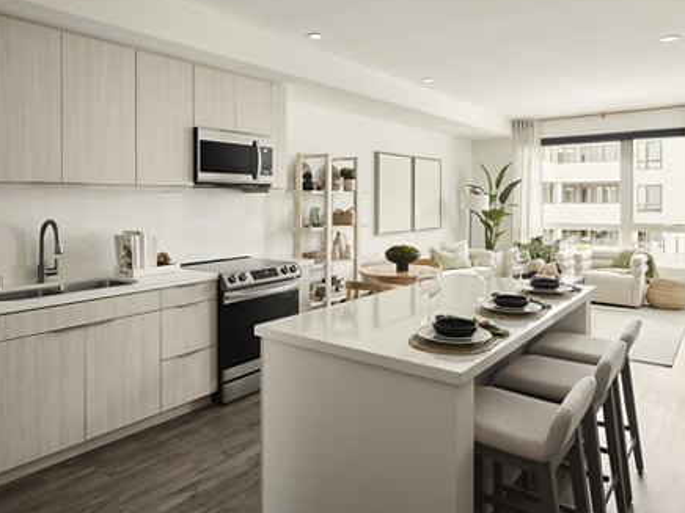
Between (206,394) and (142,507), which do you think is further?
(206,394)

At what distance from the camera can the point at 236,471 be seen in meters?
2.70

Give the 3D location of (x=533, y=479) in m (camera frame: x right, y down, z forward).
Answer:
(0.94, 1.10, 2.48)

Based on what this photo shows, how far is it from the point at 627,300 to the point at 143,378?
5.67 metres

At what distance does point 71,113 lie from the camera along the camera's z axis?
3.07 metres

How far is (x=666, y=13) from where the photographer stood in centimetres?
328

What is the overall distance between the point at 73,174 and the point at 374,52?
8.21 ft

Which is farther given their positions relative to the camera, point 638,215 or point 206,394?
point 638,215

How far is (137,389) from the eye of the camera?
3145 mm

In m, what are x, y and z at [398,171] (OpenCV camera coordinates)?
(0.72, -1.08, 6.46)

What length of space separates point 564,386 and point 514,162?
6255mm

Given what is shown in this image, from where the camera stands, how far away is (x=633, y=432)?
2.41 meters

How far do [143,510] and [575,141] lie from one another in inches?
275

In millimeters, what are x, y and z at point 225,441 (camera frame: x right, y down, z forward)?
(-661, 1061, 3053)

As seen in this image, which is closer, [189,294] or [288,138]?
[189,294]

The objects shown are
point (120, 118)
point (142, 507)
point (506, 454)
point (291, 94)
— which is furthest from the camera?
point (291, 94)

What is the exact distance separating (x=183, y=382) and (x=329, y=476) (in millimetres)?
1828

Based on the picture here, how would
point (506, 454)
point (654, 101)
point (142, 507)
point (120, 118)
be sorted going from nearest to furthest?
point (506, 454) < point (142, 507) < point (120, 118) < point (654, 101)

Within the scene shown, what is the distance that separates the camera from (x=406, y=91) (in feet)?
17.3

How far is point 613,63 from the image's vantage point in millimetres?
4470

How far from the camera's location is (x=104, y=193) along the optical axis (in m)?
3.61

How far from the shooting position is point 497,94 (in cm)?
583

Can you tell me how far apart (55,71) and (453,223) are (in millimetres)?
5876
